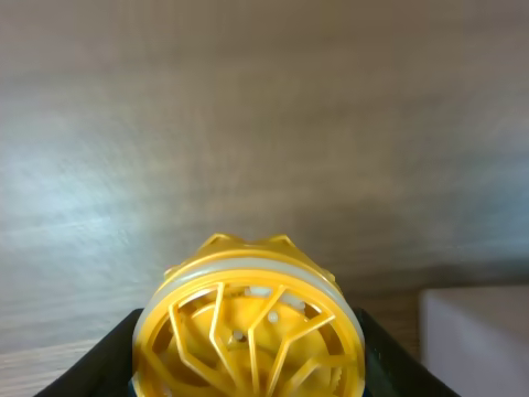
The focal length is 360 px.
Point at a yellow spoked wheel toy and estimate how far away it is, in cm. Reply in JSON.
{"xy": [235, 343], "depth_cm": 7.5}
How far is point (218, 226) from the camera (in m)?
0.186
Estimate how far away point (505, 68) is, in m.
0.181
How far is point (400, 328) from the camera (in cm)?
18.4
